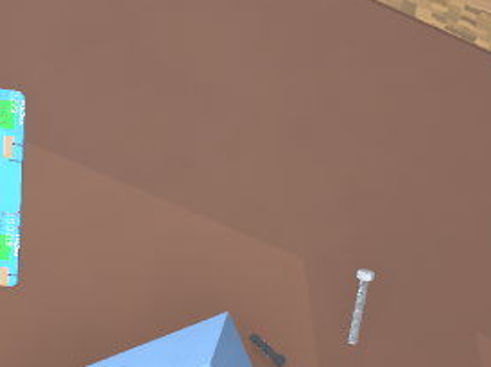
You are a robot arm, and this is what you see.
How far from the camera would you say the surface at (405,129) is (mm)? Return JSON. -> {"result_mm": 207}
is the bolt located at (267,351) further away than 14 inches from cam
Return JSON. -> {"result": false}
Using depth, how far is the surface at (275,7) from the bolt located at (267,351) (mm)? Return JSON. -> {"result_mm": 147}
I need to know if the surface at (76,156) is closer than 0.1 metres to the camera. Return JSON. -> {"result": false}
